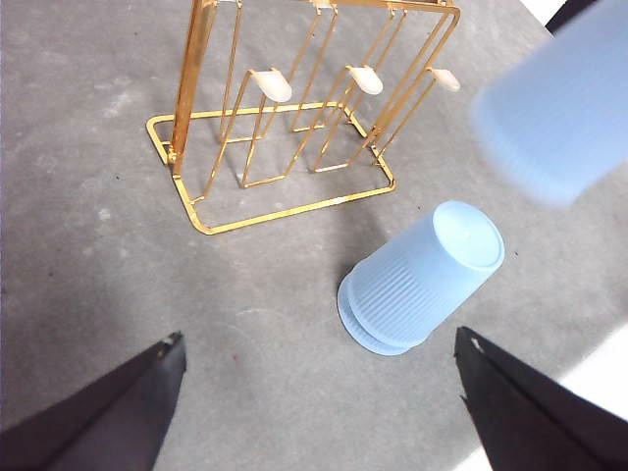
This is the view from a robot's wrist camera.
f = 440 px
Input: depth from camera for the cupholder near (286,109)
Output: Maybe 0.491 metres.
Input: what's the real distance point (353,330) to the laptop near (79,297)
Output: I can't tell, because I don't see any laptop.
